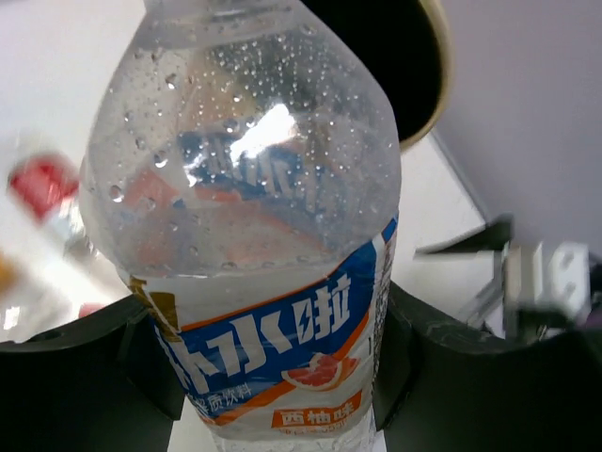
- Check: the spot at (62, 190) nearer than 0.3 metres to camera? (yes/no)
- No
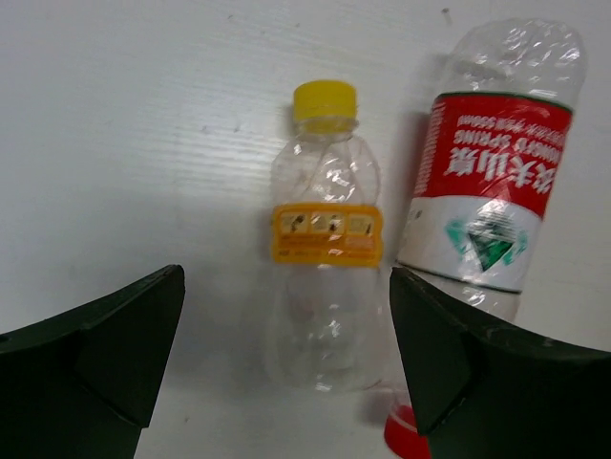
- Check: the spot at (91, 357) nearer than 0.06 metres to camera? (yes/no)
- No
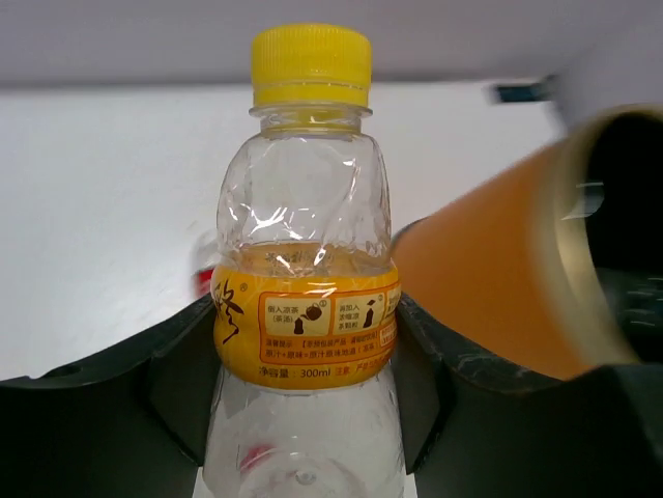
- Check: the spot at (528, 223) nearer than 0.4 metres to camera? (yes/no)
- Yes
